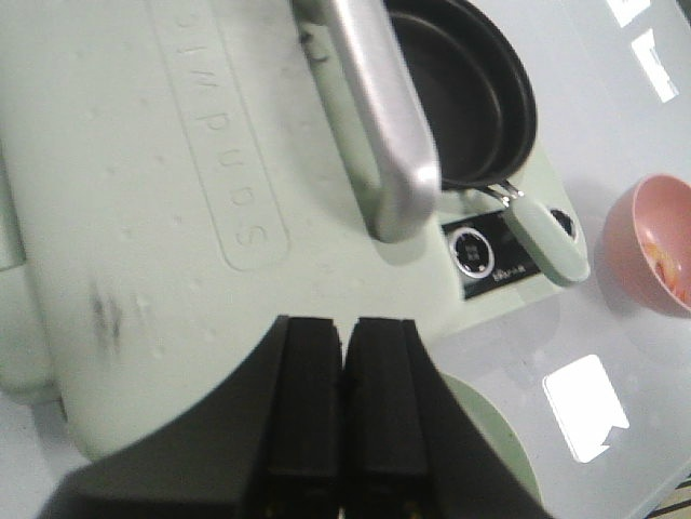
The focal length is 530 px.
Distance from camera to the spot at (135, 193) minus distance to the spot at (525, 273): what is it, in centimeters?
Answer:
around -13.5 centimetres
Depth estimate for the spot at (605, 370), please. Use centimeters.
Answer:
around 44.1 centimetres
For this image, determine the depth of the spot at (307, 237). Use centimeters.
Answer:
around 24.2 centimetres
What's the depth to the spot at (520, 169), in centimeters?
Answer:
around 39.4 centimetres
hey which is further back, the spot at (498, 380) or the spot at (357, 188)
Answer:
the spot at (498, 380)
